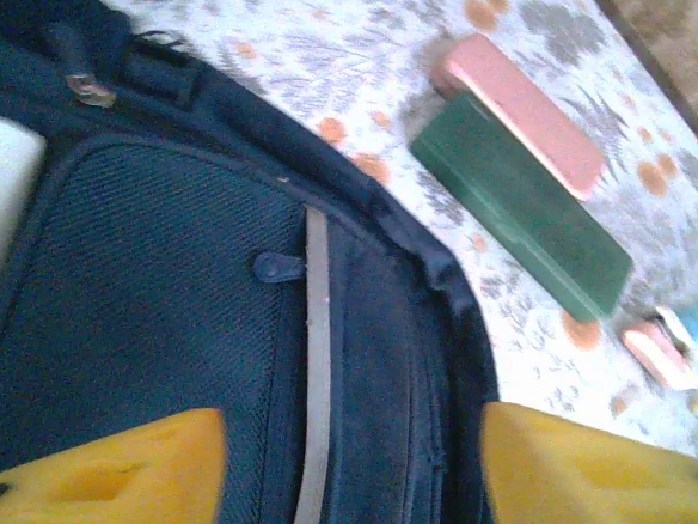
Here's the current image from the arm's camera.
distance to the point at x=618, y=308 minus distance to the point at x=390, y=375 (mm)	178
viewer distance to the bag at x=175, y=331 (mm)	175
the point at x=72, y=170 z distance from camera (mm)	173
